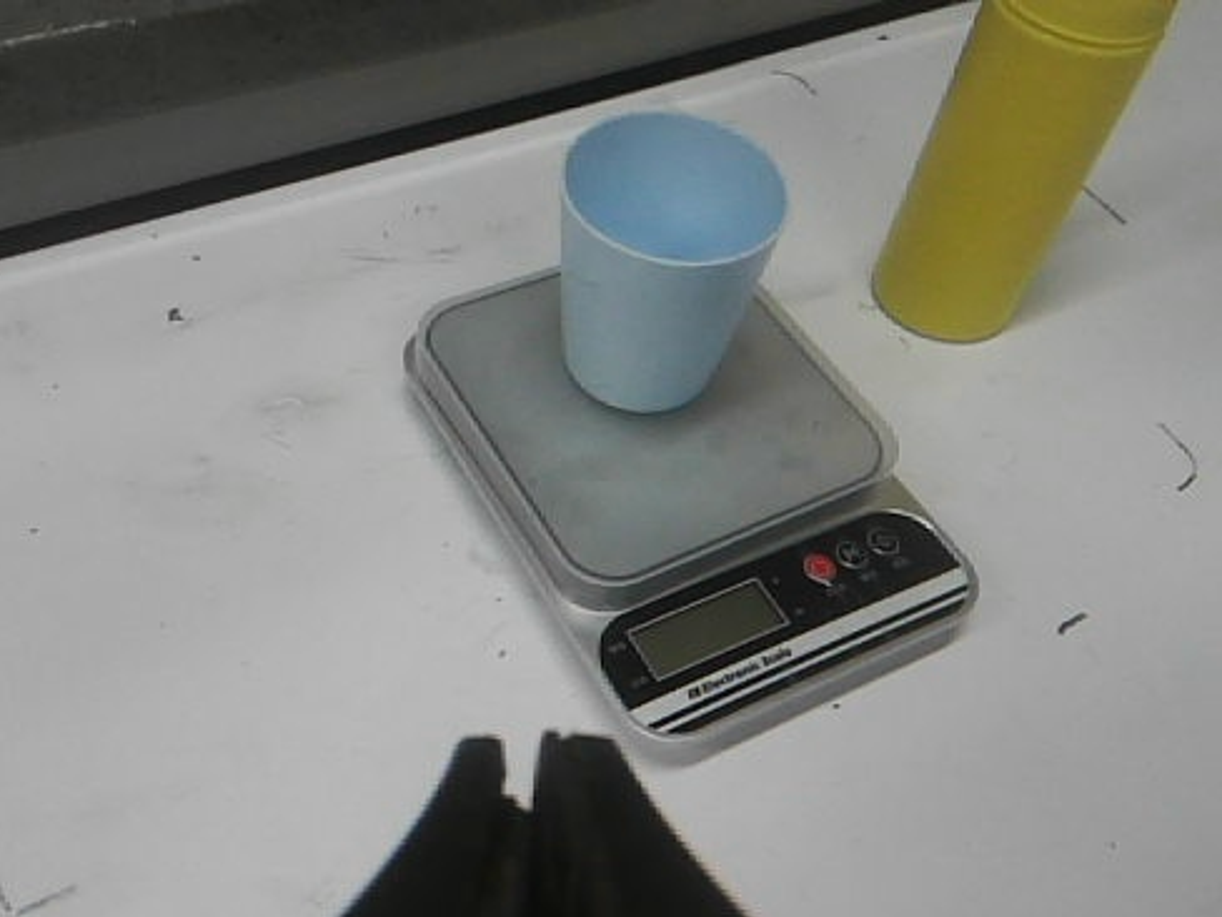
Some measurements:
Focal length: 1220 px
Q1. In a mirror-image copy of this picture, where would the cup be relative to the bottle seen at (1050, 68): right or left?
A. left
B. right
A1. B

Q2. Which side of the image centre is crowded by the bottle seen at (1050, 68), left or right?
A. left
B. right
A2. B

